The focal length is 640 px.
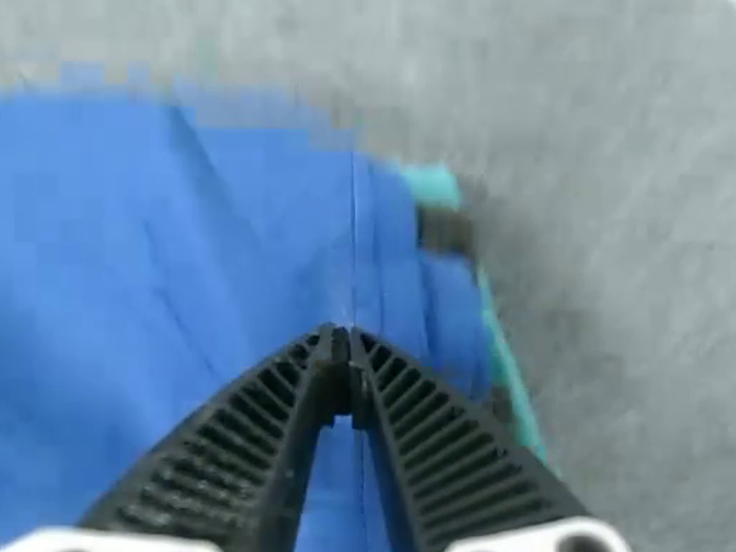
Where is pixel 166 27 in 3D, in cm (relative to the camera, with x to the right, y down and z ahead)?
(-8.8, -10.9, 28.3)

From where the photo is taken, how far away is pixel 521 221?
250 mm

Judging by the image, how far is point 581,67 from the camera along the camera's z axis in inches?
10.62

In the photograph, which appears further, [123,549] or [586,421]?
[586,421]

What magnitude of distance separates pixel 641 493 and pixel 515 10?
0.202 m

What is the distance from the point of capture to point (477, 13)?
0.280m

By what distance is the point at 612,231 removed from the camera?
247 millimetres

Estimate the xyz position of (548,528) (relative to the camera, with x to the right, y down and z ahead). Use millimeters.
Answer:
(22, 31, 80)

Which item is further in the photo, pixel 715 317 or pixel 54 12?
pixel 54 12

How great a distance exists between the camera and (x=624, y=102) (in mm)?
264

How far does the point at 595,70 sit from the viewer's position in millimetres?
269

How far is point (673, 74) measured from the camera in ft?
0.874

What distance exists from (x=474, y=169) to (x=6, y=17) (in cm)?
21.7

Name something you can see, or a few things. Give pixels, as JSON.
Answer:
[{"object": "blue shirt", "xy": [118, 278]}]

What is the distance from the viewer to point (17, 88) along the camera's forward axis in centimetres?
27.6

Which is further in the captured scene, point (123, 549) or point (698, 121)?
point (698, 121)

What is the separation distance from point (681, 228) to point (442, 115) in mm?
105

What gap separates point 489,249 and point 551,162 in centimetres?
4.7
